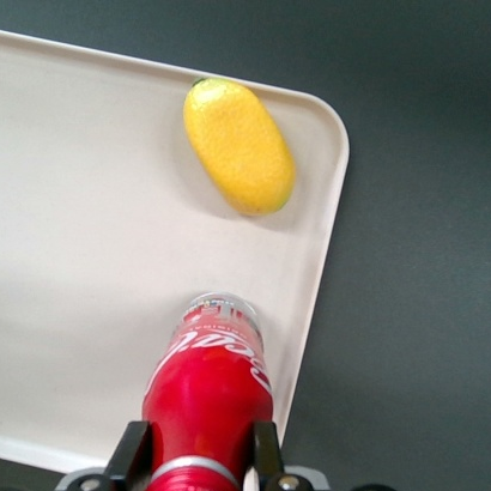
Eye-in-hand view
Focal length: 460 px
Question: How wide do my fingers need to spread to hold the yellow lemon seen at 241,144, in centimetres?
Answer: 4.6 cm

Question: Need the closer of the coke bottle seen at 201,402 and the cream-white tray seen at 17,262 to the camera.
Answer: The coke bottle

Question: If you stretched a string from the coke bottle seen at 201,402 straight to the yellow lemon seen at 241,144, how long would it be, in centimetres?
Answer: 15.6 cm

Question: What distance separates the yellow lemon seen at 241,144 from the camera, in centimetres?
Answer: 25.4 cm

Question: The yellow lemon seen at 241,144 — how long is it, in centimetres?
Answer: 8.8 cm

